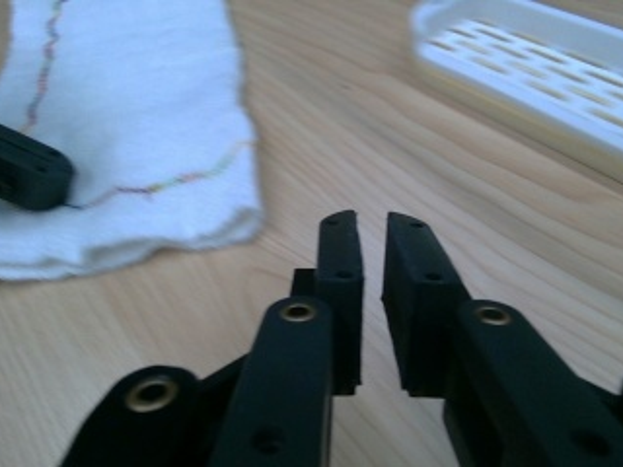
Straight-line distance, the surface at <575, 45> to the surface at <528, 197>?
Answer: 9.7 cm.
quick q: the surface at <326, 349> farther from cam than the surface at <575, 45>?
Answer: No.
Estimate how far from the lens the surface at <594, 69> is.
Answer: 19.6 cm.
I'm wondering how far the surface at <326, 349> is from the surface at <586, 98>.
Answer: 19.0 cm.
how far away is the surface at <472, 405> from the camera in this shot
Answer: 6.4 cm.
